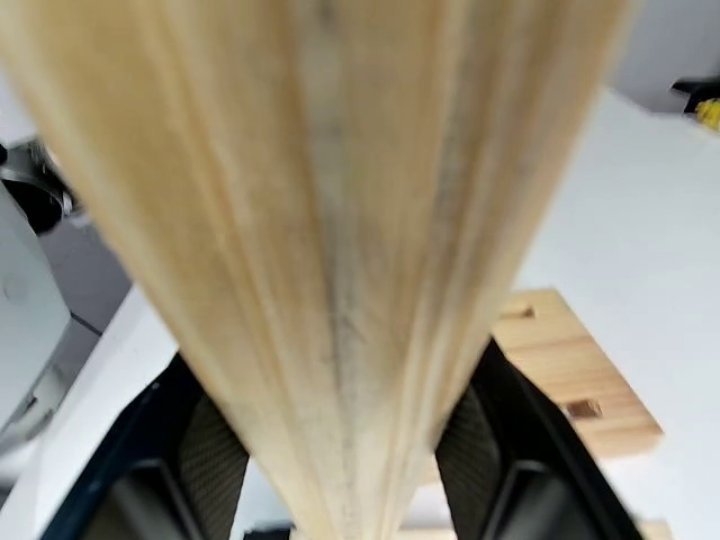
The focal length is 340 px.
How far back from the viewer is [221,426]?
0.213 feet

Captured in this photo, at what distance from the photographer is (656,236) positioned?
0.383 m

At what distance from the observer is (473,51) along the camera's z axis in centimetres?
3.5

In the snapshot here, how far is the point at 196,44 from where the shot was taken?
0.034m

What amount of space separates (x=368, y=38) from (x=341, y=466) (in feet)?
0.228

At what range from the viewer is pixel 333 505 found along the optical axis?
80mm

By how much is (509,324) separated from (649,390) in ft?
0.362

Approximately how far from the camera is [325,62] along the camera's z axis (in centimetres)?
3.5

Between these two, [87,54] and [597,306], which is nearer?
[87,54]

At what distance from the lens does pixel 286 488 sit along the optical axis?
0.265 ft

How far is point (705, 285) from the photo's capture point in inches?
12.92

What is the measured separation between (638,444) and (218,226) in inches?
10.98

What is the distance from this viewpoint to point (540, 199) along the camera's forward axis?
0.155ft

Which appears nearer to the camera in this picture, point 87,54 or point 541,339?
point 87,54

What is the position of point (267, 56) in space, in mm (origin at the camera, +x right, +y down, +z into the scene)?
(-8, -24, 35)

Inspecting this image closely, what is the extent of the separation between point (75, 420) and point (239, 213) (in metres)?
0.313

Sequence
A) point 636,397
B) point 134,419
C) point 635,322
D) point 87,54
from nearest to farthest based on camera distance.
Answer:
point 87,54, point 134,419, point 636,397, point 635,322

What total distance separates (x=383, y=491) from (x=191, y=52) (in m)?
0.086

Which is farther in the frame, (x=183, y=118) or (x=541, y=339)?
(x=541, y=339)

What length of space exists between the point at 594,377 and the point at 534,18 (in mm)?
275

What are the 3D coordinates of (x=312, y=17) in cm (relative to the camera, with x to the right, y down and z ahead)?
(-0.4, -2.7, 3.3)

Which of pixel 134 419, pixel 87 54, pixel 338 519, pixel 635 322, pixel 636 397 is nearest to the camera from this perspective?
pixel 87 54

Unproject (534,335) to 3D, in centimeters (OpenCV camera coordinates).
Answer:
(14.7, 3.6, 27.1)
